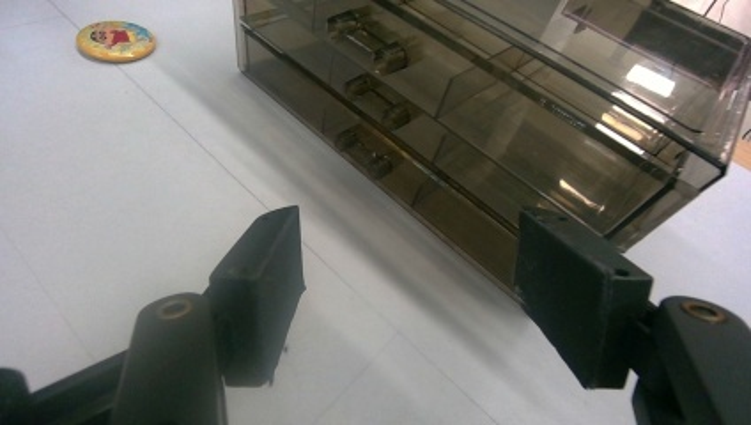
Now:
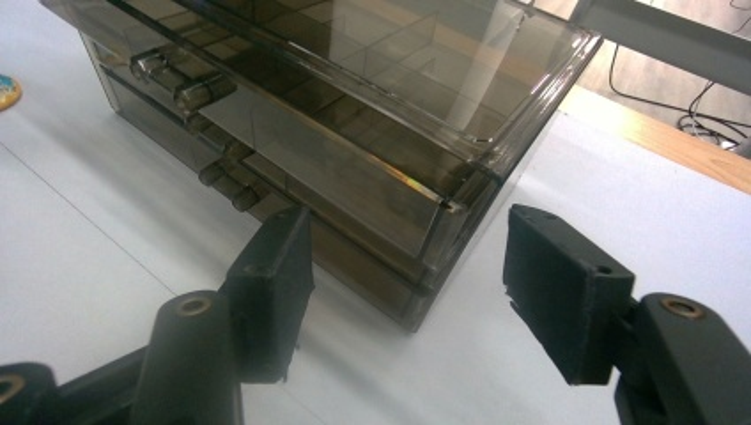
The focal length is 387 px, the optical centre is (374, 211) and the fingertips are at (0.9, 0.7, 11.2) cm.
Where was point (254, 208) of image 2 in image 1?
[384, 178]
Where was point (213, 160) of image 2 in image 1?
[349, 126]
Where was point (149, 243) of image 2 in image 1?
[282, 198]
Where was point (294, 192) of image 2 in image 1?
[442, 165]
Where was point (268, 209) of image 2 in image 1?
[398, 182]
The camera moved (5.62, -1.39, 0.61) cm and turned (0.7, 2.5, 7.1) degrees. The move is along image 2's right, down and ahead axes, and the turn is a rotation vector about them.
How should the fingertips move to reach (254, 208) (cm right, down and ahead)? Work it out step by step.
In image 1: (384, 178)
Lens distortion: small
Without the rotation = (384, 178) rotated by (-0.7, -2.5, -7.1) degrees = (363, 183)
Parallax in x = 363 - 254 = 109 px
Pixels from centre = 363 - 374 = -11 px
Depth = (focal length * move right - pixels from centre * move ahead) / parallax = (387 * 5.62 - (-11) * 0.61) / 109 = (2174.94 - (-6.71)) / 109 = 2181.65 / 109 = 20.0 cm
Right of the camera = (x - centre x) * depth / focal length = (254 - 374) * 20.0 / 387 = -6.2 cm
Down from the camera = (y - centre y) * depth / focal length = (208 - 211) * 20.0 / 387 = -0.2 cm
Offset = (right, down, depth) - fingertips = (-6.2, -0.2, 20.0) - (0.9, 0.7, 11.2) = (-7.1, -0.9, 8.8) cm
Between the fingers? no
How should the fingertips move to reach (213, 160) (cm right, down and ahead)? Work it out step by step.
In image 1: (349, 126)
Lens distortion: small
Without the rotation = (349, 126) rotated by (-0.7, -2.5, -7.1) degrees = (322, 135)
Parallax in x = 322 - 213 = 109 px
Pixels from centre = 322 - 374 = -52 px
Depth = (focal length * move right - pixels from centre * move ahead) / parallax = (387 * 5.62 - (-52) * 0.61) / 109 = (2174.94 - (-31.72)) / 109 = 2206.66 / 109 = 20.2 cm
Right of the camera = (x - centre x) * depth / focal length = (213 - 374) * 20.2 / 387 = -8.4 cm
Down from the camera = (y - centre y) * depth / focal length = (160 - 211) * 20.2 / 387 = -2.7 cm
Offset = (right, down, depth) - fingertips = (-8.4, -2.7, 20.2) - (0.9, 0.7, 11.2) = (-9.3, -3.4, 9.0) cm
Between the fingers? no
